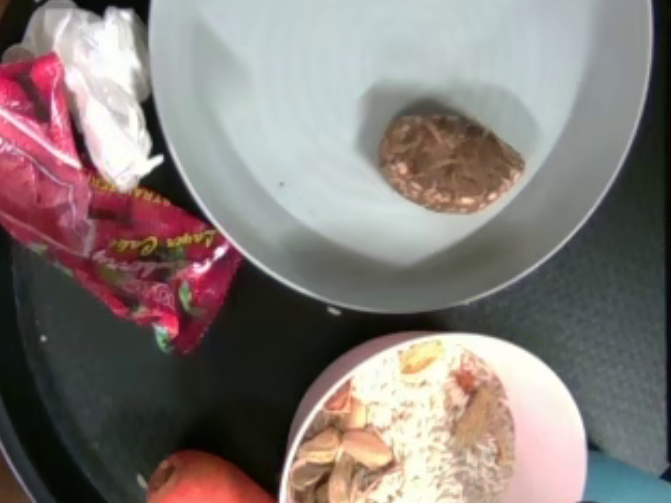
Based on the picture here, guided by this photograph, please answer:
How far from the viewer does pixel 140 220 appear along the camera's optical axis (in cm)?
24.7

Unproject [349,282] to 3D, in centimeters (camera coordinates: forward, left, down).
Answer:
(27.1, -0.5, 1.2)

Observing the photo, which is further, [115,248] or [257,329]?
[257,329]

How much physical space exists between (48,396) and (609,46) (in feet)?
0.84

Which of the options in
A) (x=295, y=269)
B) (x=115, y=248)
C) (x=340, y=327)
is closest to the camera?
(x=115, y=248)

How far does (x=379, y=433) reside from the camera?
0.27 metres

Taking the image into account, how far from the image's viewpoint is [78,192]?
0.768ft

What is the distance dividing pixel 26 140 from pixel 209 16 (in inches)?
3.12

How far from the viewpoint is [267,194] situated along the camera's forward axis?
26.6cm

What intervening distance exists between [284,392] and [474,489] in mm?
87

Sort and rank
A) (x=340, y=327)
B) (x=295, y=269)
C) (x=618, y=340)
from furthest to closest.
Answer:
(x=618, y=340)
(x=340, y=327)
(x=295, y=269)

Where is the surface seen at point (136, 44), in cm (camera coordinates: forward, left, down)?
(23.4, 6.6, -6.9)

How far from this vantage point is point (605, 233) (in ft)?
1.00

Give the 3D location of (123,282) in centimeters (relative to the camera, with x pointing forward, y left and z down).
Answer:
(22.7, 7.0, 1.0)

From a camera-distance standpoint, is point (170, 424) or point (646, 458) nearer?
point (170, 424)

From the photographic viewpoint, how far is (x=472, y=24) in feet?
0.90

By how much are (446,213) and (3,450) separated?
18.9 centimetres

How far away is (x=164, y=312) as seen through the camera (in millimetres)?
237

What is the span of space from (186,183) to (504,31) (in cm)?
13.7

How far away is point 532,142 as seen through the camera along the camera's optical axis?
11.33 inches

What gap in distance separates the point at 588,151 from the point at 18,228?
212 millimetres

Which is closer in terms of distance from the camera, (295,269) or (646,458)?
(295,269)

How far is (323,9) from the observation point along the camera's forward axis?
26.1cm
